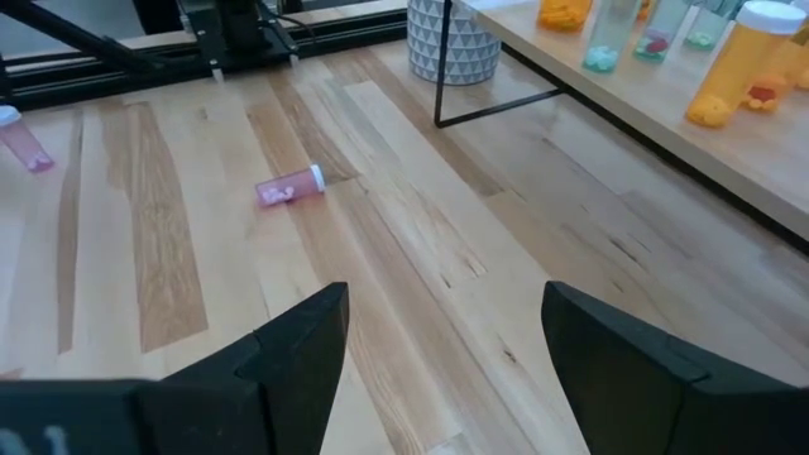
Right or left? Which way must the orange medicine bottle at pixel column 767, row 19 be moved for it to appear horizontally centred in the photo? Left.
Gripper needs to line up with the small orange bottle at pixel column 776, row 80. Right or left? Right.
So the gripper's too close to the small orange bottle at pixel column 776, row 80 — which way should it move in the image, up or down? Down.
